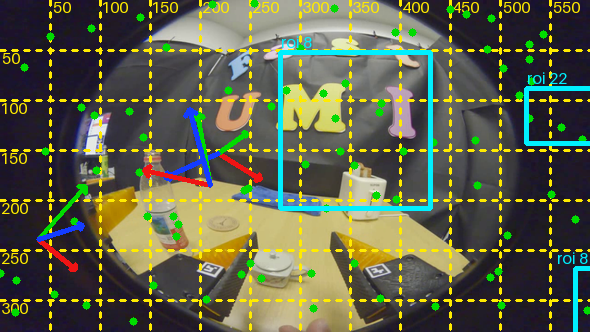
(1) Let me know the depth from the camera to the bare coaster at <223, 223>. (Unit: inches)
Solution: 13.9
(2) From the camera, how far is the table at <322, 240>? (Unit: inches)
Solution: 13.2
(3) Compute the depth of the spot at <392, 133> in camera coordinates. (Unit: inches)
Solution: 21.9
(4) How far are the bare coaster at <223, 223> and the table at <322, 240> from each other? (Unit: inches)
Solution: 10.9
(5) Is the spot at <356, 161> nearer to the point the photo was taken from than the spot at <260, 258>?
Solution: No.
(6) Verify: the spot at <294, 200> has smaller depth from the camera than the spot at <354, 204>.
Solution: No.
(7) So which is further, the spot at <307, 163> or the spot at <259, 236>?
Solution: spot at <307, 163>
